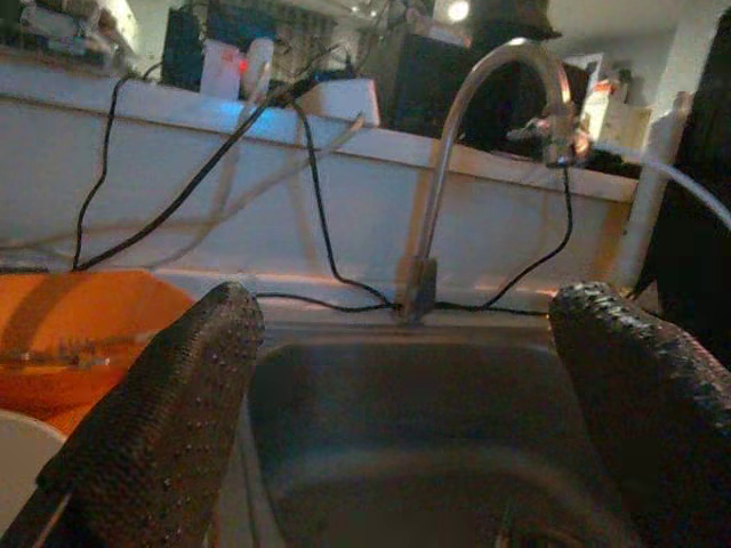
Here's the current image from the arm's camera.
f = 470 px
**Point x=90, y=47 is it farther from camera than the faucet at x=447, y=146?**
no

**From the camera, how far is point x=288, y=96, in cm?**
52.2 cm

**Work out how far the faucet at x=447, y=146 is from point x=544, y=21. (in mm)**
370 mm

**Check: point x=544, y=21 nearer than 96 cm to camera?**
yes

